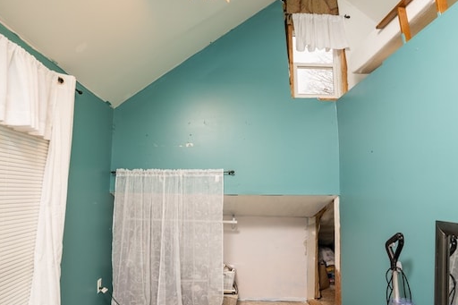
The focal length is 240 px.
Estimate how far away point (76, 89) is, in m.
1.484
